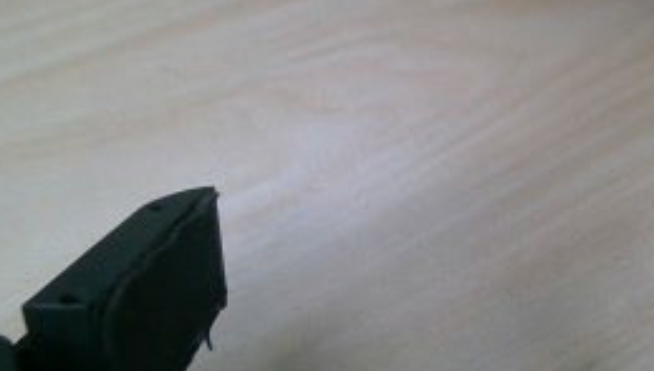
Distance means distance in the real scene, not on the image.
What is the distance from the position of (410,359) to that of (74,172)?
0.096 metres

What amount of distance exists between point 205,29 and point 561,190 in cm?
10.9

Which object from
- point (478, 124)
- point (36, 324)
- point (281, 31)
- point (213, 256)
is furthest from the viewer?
point (281, 31)

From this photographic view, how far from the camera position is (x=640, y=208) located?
4.83 inches

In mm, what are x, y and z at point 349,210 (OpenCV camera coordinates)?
(6, 6, 133)

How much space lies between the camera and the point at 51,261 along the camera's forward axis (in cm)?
13.8

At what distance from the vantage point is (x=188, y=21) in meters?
0.166

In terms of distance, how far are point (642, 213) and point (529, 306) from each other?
0.037 metres

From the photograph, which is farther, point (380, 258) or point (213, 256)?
point (380, 258)

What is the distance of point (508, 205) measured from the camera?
12.8cm

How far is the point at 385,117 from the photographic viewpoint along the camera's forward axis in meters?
0.143

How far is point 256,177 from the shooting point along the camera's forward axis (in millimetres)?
140

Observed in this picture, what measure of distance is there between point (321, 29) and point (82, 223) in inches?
3.18

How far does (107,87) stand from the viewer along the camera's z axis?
0.159 m

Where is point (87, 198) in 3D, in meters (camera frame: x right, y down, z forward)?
(-0.058, 0.003, 0.144)

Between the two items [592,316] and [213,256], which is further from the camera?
[592,316]

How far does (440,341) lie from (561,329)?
0.088ft

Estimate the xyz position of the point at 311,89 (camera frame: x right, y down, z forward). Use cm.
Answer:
(-0.4, -2.6, 15.0)

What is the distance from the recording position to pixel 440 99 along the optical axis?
0.143m

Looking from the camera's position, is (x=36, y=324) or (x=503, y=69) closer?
(x=36, y=324)

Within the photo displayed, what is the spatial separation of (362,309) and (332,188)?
3.1cm

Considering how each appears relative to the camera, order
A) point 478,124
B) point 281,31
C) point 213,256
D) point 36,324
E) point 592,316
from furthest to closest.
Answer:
point 281,31, point 478,124, point 592,316, point 213,256, point 36,324

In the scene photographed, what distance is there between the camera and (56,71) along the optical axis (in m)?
0.163
